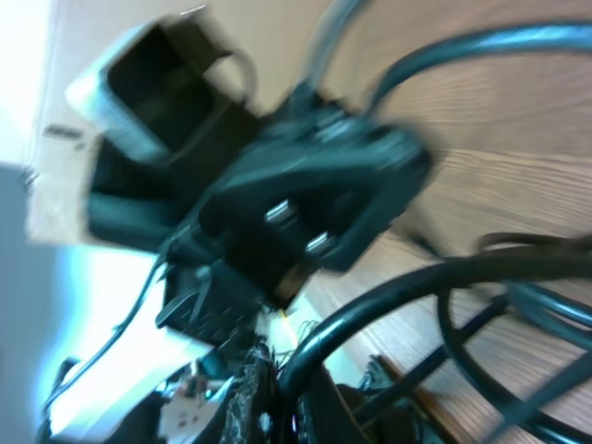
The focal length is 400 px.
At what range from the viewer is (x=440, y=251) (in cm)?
60.4

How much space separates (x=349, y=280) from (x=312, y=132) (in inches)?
29.53

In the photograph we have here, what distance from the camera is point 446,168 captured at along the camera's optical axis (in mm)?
625

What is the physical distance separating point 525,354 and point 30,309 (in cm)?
419.6

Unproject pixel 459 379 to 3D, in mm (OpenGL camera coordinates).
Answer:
(214, -206, -528)

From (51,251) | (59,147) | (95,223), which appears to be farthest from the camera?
(51,251)

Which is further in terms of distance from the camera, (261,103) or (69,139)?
(261,103)

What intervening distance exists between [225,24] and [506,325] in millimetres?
840

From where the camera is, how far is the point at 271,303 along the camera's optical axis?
0.185 meters

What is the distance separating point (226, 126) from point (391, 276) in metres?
0.596

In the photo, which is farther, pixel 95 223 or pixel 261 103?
pixel 261 103

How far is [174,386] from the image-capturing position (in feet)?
1.488

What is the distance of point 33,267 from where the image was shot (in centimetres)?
355.2

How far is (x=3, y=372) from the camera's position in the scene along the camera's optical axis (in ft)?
12.098

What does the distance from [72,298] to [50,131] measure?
10.994 ft

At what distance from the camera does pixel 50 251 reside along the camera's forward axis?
3555mm

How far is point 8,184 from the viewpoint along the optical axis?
3373 millimetres

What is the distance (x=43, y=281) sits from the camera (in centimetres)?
359.6

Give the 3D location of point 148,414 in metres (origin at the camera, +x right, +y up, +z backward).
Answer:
(-0.156, -0.205, -0.426)

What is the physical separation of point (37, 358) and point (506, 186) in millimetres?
4399

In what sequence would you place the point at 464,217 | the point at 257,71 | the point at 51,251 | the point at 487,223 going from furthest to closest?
the point at 51,251, the point at 257,71, the point at 464,217, the point at 487,223

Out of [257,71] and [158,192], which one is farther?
[257,71]

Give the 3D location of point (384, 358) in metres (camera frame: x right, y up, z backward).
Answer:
(0.153, -0.234, -0.693)
